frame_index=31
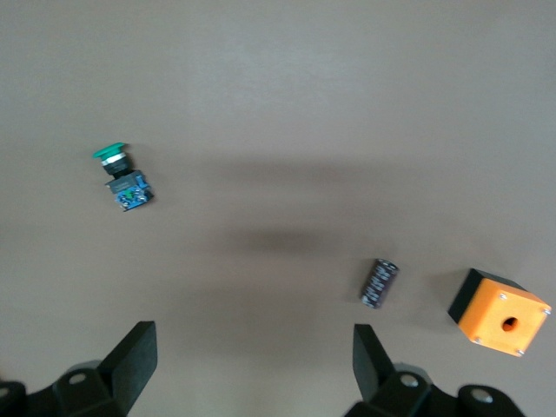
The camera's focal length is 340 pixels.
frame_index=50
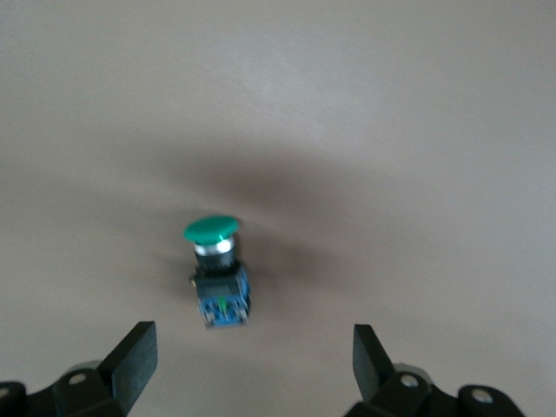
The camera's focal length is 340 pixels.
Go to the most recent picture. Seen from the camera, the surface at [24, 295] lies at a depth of 27.8 centimetres.
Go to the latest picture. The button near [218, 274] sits 24.3 centimetres from the camera.
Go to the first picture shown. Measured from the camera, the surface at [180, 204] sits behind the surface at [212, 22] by 5.8 centimetres.
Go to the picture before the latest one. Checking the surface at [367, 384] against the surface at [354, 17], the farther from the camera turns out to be the surface at [354, 17].
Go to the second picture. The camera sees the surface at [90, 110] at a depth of 24.3 centimetres.
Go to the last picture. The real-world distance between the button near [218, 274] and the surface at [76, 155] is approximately 13.9 centimetres.
